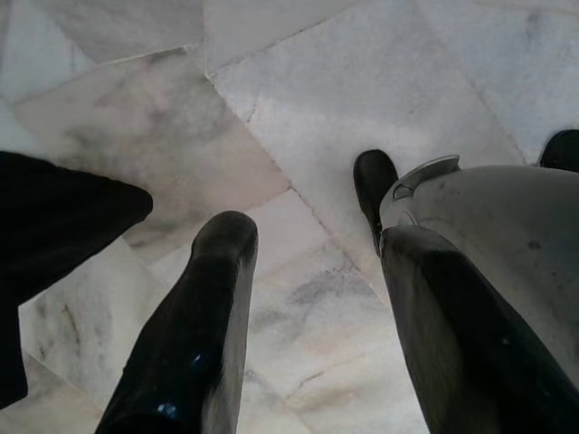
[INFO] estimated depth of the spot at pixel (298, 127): 60.2 cm
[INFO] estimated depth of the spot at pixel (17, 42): 62.3 cm
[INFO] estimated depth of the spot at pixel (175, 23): 58.9 cm
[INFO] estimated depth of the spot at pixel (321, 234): 63.2 cm
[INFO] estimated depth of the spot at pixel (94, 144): 64.3 cm
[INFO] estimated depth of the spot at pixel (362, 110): 58.7 cm
